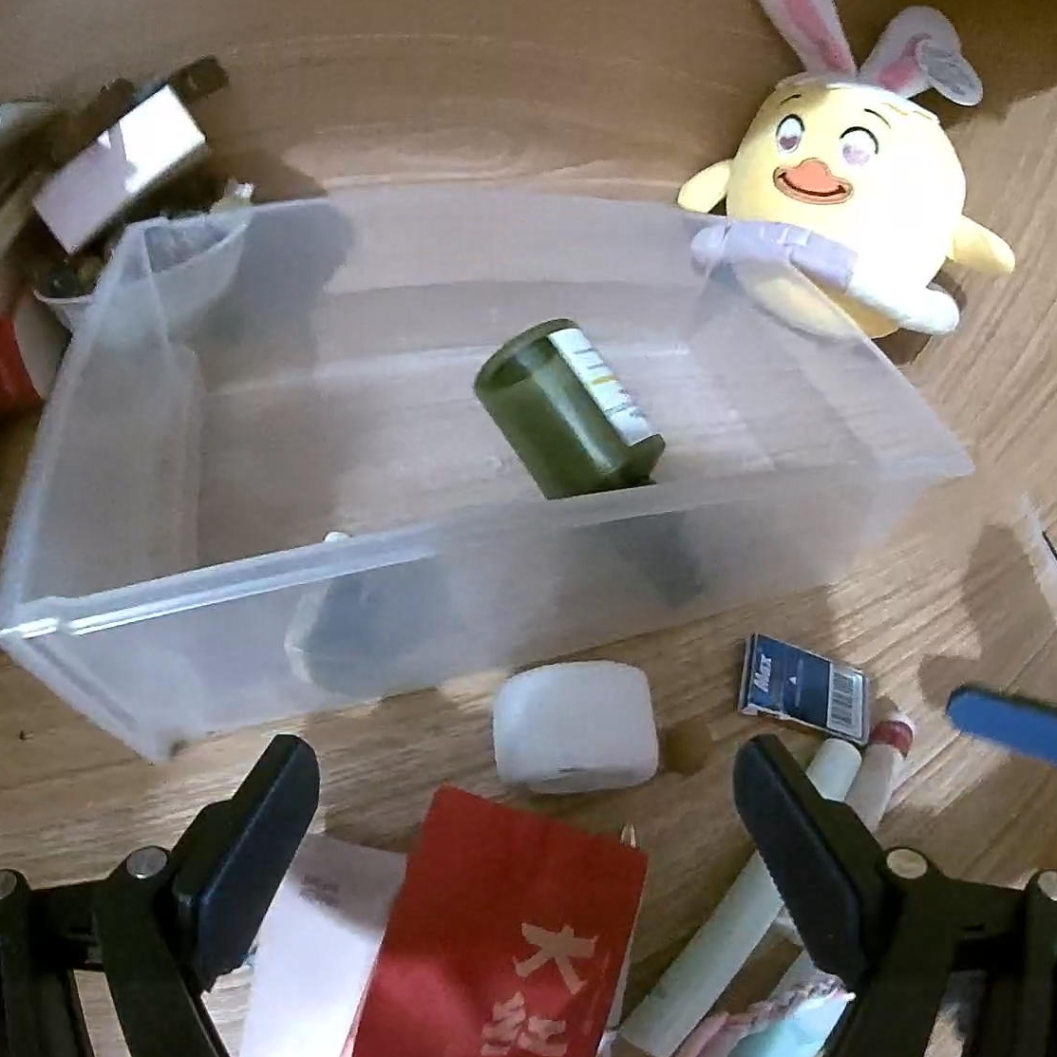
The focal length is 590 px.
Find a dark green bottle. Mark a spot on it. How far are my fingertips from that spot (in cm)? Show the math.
Where the fingertips would meet: at (526, 738), depth ~ 13.1 cm
Dark green bottle: at (575, 419), depth ~ 16.4 cm
Forward = object depth - fingertip depth = 16.4 - 13.1 = 3.3 cm
Right of the fingertips ~ 1.4 cm
Down from the fingertips ~ -8.3 cm
Distance = sqrt(forward**2 + right**2 + down**2) = sqrt(3.3**2 + 1.4**2 + (-8.3)**2) = 9.0 cm
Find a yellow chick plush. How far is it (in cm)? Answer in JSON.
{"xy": [850, 210], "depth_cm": 22.9}
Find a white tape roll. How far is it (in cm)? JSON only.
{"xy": [575, 727], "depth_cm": 12.4}
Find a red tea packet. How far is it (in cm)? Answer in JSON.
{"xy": [499, 998], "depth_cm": 9.6}
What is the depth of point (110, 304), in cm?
11.8
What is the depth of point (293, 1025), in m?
0.088
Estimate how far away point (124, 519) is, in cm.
11.9
